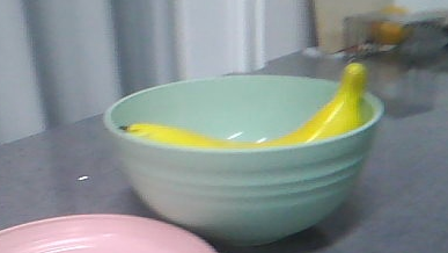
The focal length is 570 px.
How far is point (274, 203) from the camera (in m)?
0.35
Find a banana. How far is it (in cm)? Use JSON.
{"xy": [340, 115], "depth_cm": 41.0}
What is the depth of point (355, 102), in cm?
41.5
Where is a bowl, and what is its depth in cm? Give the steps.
Position in the image: (240, 196)
Edge pixels: (118, 160), (365, 160)
Apparent size = 365 − 118 = 247 px
Real size ≈ 16.3 cm
Distance from the camera = focal length × real size / apparent size = 570 × 16.3 / 247 = 37.6 cm
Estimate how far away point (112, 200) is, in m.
0.52
